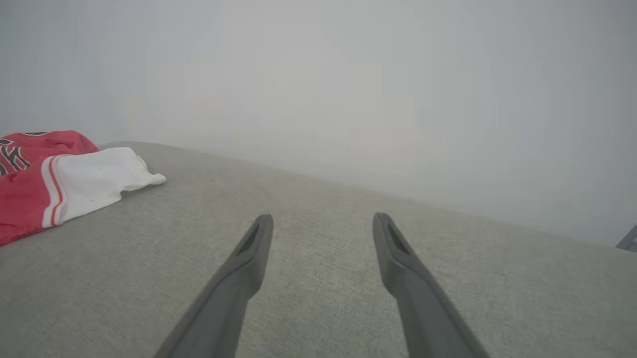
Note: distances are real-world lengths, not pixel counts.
Input: I'd like to know the distance between the point at (x=505, y=240) and the point at (x=468, y=128). A rough figure will do. Answer in a sentence.
Output: The real-world distance between the point at (x=505, y=240) and the point at (x=468, y=128) is approximately 19 cm.
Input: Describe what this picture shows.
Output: A red and white piece of clothing lies at the left on a plain grey surface in front of a pale wall, with two dark gripper fingers reaching in from the bottom.
Input: what's the real distance the point at (x=281, y=294) to the pale wall @ (x=348, y=100)
A rough figure will do. Answer in a sentence.
Output: In the real scene, the point at (x=281, y=294) and the pale wall @ (x=348, y=100) are separated by 32 cm, point to point.
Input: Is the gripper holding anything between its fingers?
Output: No, there is nothing between the gripper's fingers.
Input: What's the camera's distance to the pale wall @ (x=348, y=100)? A rough figure will do. Answer in a sentence.
Output: Looking through the camera, the pale wall @ (x=348, y=100) is about 41 cm away.
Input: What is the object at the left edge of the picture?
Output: It is a red and white piece of clothing that looks like a sports jersey.
Input: The point at (x=268, y=143) is how far from the point at (x=206, y=218)? A rough figure will do. Answer in a sentence.
Output: The distance from the point at (x=206, y=218) to the point at (x=268, y=143) is 27 cm.
